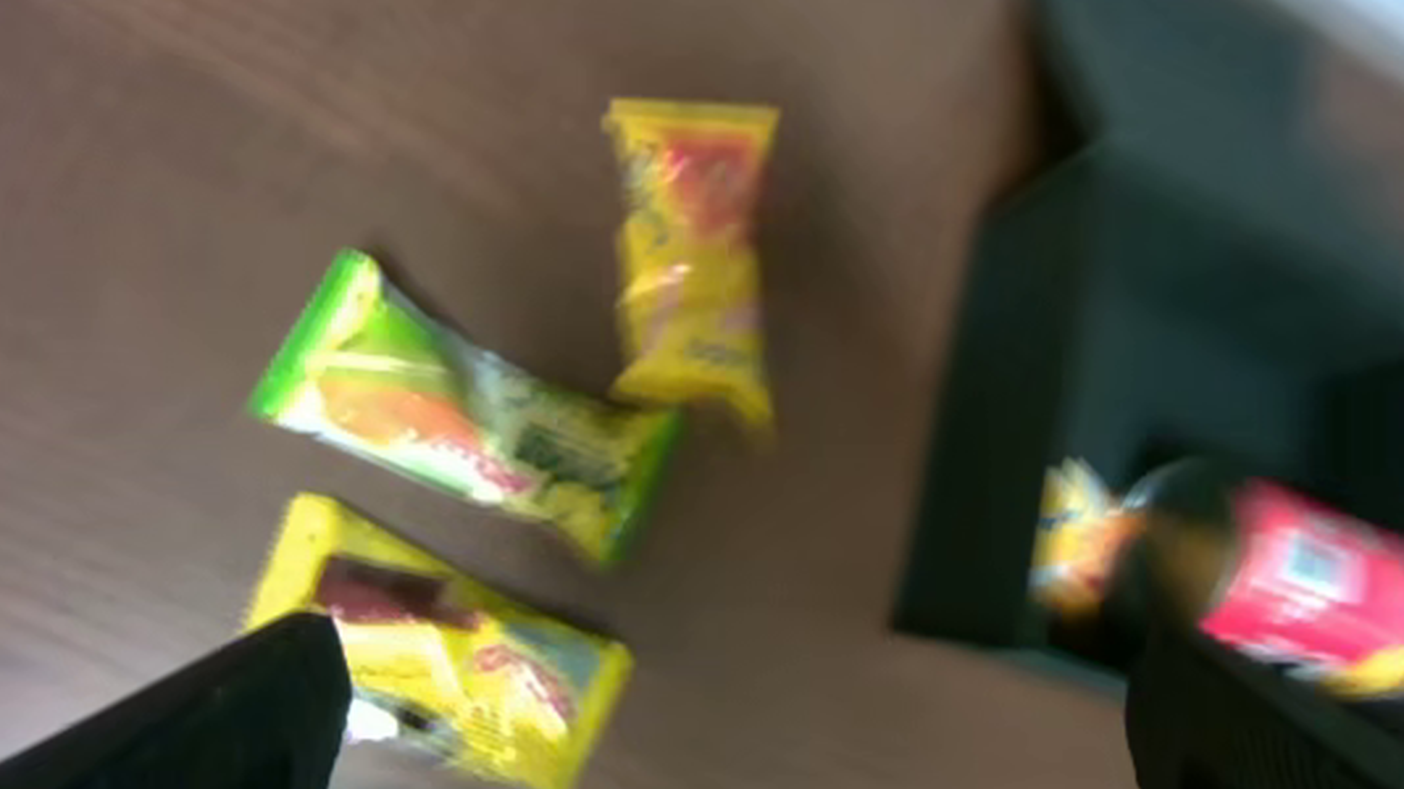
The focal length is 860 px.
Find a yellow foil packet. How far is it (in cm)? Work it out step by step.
Pixel: (490, 685)
Opposite edges: (260, 581), (593, 745)
Apparent size = √((593 − 260)² + (745 − 581)²) = 371 px
True size ≈ 10.9 cm
Depth = focal length × true size / apparent size = 860 × 10.9 / 371 = 25.3 cm
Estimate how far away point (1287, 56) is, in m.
0.48
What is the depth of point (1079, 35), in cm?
35.9
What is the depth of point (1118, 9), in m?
0.44
